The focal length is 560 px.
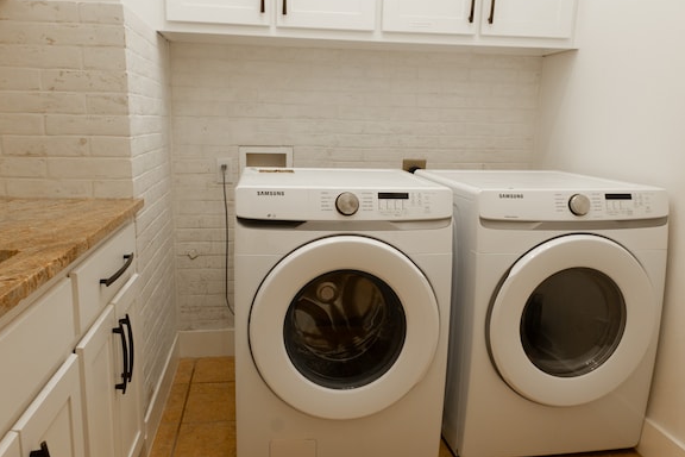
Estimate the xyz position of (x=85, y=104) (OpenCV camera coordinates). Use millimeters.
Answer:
(-758, -366, 1632)

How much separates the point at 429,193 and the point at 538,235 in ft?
1.17

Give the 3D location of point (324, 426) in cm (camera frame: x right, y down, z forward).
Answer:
(-6, 61, 171)

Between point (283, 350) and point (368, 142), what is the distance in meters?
1.25

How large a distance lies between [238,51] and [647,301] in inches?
71.9

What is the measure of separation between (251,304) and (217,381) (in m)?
0.96

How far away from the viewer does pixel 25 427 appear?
0.87m

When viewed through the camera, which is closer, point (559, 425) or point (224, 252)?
point (559, 425)

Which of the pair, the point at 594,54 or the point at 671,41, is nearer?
the point at 671,41

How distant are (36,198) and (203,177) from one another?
861 millimetres

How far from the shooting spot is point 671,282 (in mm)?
1805

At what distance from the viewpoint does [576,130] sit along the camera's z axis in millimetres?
2333

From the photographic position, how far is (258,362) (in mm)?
1593

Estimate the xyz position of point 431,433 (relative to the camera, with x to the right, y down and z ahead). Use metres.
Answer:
(0.28, 0.66, 1.78)

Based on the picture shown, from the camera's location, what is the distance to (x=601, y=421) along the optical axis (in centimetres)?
187

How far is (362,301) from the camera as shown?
1.72 metres

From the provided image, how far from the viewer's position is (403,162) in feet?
8.52

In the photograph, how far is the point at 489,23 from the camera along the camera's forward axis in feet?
7.31

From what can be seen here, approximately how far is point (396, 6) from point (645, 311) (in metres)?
1.39

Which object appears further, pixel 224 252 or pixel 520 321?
pixel 224 252

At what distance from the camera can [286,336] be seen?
5.40ft
